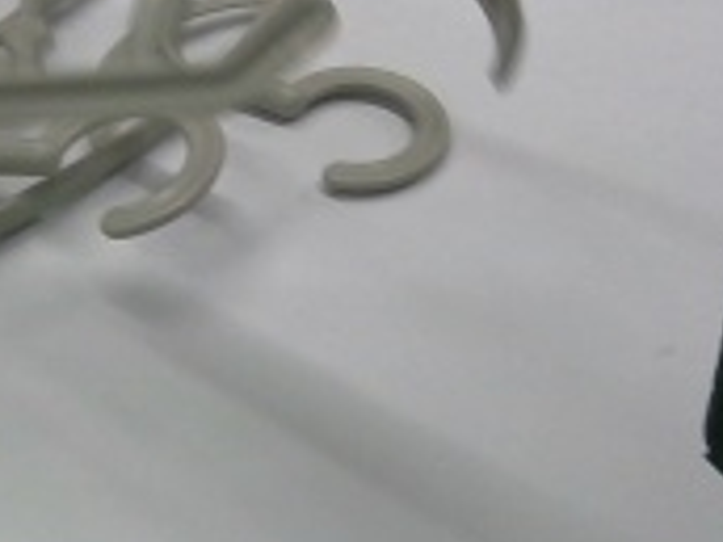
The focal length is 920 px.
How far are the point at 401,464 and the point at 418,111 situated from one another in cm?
13.9

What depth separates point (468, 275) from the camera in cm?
28.2

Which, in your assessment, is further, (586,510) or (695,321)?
(695,321)

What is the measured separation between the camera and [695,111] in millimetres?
337

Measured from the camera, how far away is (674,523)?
23.0cm

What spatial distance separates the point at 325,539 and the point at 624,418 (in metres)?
0.084

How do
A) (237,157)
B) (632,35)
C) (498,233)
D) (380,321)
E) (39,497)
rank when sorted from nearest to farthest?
(39,497), (380,321), (498,233), (237,157), (632,35)

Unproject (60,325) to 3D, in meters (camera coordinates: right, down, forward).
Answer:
(-0.089, 0.016, 0.263)

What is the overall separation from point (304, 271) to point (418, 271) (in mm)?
34

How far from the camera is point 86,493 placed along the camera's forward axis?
0.227 metres

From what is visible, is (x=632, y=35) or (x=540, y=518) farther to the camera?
(x=632, y=35)

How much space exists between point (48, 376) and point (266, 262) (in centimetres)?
7.4

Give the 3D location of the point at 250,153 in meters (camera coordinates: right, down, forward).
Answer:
(-0.040, -0.041, 0.318)

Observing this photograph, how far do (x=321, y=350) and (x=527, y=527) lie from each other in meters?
0.071

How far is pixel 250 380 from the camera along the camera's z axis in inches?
9.95

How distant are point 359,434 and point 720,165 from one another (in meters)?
0.159

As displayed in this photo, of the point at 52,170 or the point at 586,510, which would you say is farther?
the point at 52,170

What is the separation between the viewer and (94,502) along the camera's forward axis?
0.226 m

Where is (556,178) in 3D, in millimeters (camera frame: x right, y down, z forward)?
(63, -31, 311)

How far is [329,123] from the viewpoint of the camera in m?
0.329

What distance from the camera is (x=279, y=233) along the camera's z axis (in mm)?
292

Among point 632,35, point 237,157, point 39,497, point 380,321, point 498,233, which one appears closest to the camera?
point 39,497

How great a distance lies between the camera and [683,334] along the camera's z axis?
0.269 metres
